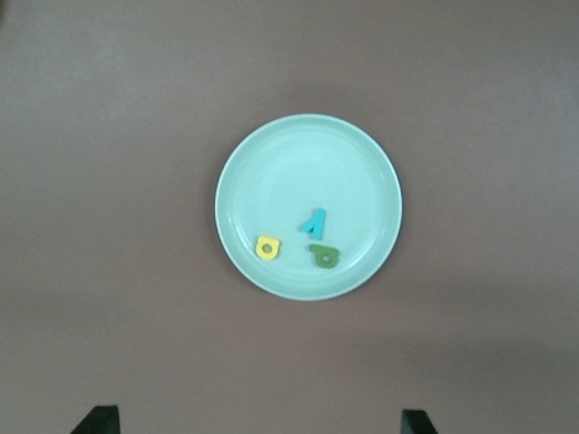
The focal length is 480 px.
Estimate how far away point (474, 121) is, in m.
0.516
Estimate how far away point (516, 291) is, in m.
0.546
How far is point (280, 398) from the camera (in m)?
0.574
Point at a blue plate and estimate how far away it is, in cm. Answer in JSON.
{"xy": [308, 191], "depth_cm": 52.7}
